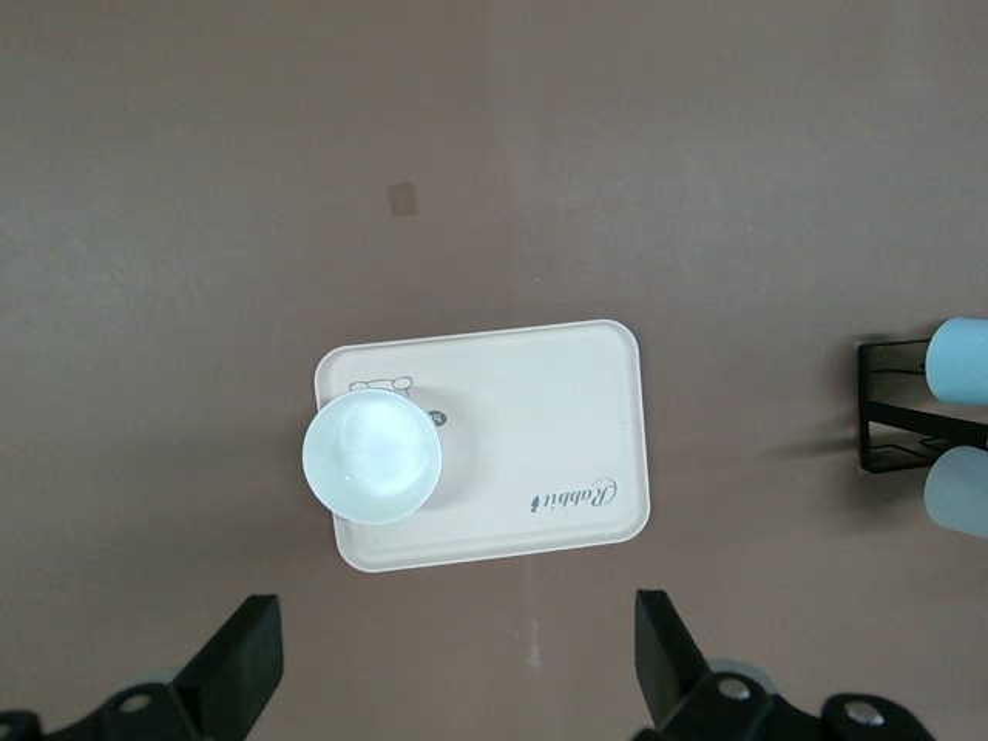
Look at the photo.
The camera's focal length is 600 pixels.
What gripper opening do I need for the white bowl? Roughly is fine. Tell me briefly.
roughly 119 millimeters
